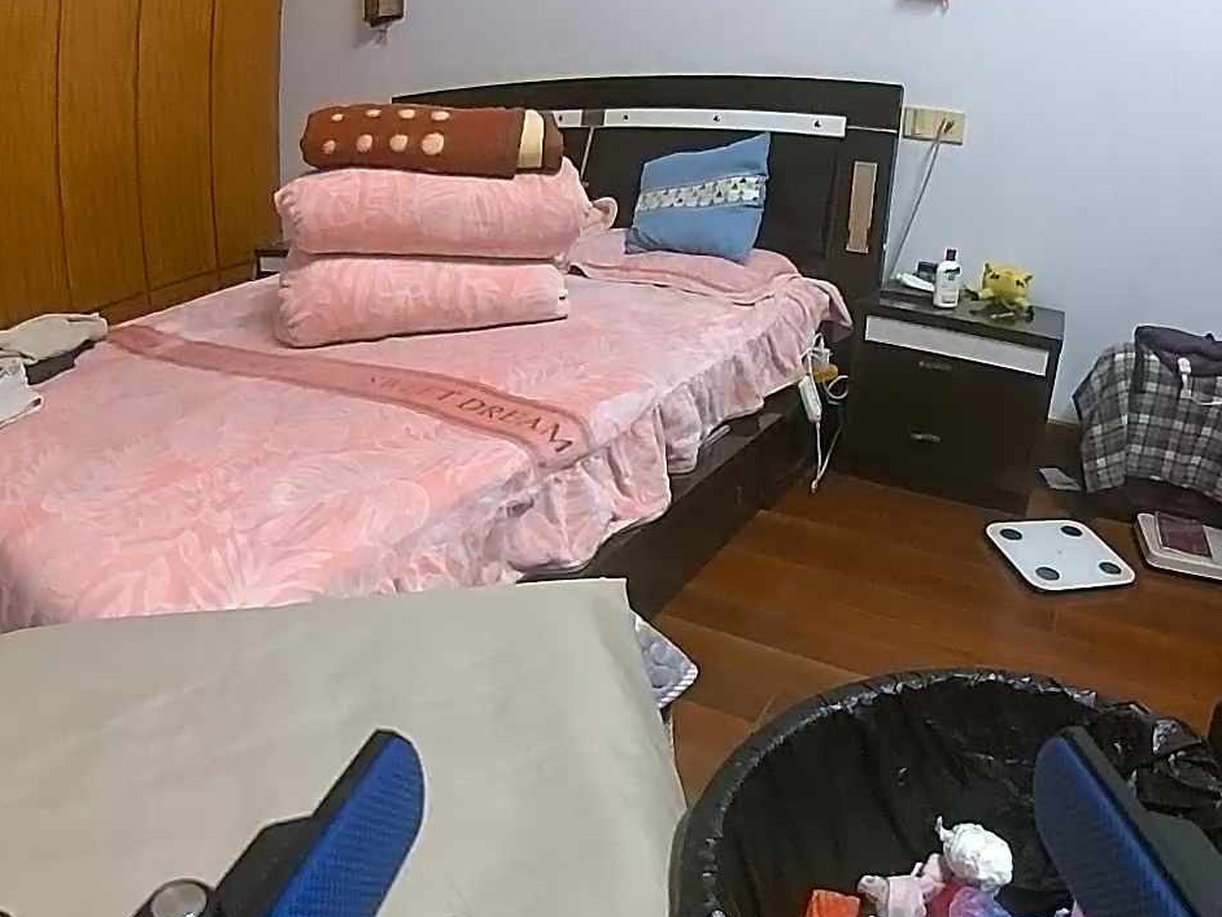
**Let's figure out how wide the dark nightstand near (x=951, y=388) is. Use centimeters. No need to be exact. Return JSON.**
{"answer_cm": 49}

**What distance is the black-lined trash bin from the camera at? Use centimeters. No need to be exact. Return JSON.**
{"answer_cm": 49}

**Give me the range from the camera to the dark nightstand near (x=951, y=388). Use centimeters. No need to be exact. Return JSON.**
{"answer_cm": 186}

